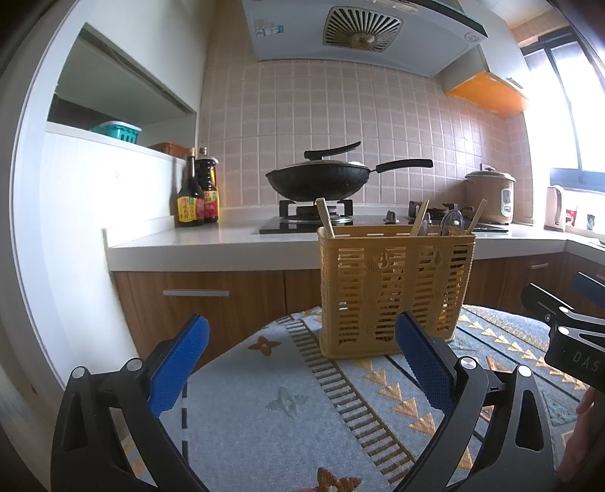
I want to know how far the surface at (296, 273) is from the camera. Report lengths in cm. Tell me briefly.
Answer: Somewhere near 40.2 centimetres.
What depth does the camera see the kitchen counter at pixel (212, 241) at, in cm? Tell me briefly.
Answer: Close to 39.5 centimetres.
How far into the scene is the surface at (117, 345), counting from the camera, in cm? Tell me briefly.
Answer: Around 36.7 centimetres.
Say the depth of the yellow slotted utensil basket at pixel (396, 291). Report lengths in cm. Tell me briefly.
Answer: Maybe 22.6 centimetres.
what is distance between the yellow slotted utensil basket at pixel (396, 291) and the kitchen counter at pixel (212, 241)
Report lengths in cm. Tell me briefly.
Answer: Close to 31.5 centimetres.
